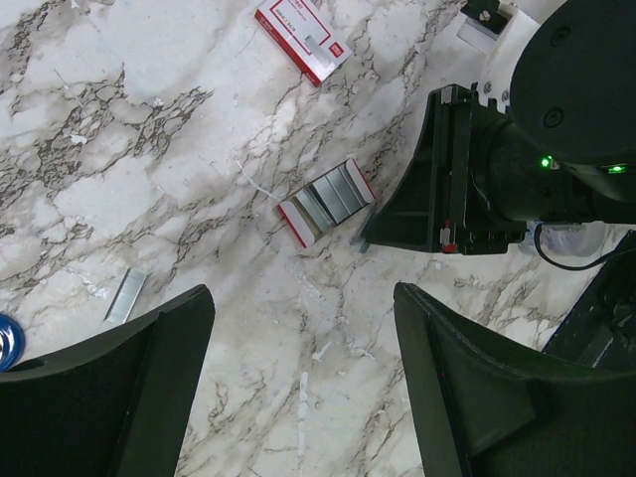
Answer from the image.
Input: which one is more distant the surface at <132, 142> or the surface at <292, 181>
[A] the surface at <132, 142>
[B] the surface at <292, 181>
Output: B
Input: Find the depth of the surface at <352, 451>.
[A] 74.7 centimeters
[B] 48.3 centimeters
[C] 20.2 centimeters
[D] 31.2 centimeters
Output: D
Input: What's the z-distance of the surface at <251, 89> from the camera?
[A] 28.6 centimeters
[B] 95.4 centimeters
[C] 15.7 centimeters
[D] 52.3 centimeters
Output: A
Input: Which one is closer to the lens, the surface at <125, 411> or the surface at <252, 304>, in this image?
[A] the surface at <125, 411>
[B] the surface at <252, 304>
Output: A
Input: How far is it from the surface at <352, 451> over to the surface at <132, 142>?
[A] 7.2 centimeters
[B] 14.3 centimeters
[C] 28.4 centimeters
Output: C
Input: What's the depth to the surface at <82, 38>?
[A] 24.6 centimeters
[B] 13.6 centimeters
Output: A
